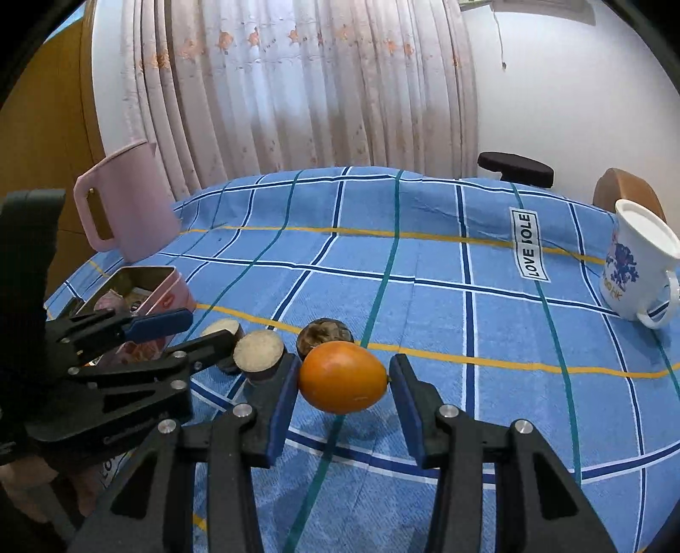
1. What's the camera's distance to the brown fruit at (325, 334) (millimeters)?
167 mm
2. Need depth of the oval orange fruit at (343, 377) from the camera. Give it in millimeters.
104 mm
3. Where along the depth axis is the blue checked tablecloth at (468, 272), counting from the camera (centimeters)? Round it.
23 cm
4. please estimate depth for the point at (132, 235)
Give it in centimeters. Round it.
35 cm
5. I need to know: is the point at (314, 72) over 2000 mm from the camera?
No
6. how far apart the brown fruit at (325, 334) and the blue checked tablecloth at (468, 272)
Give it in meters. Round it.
0.15 m
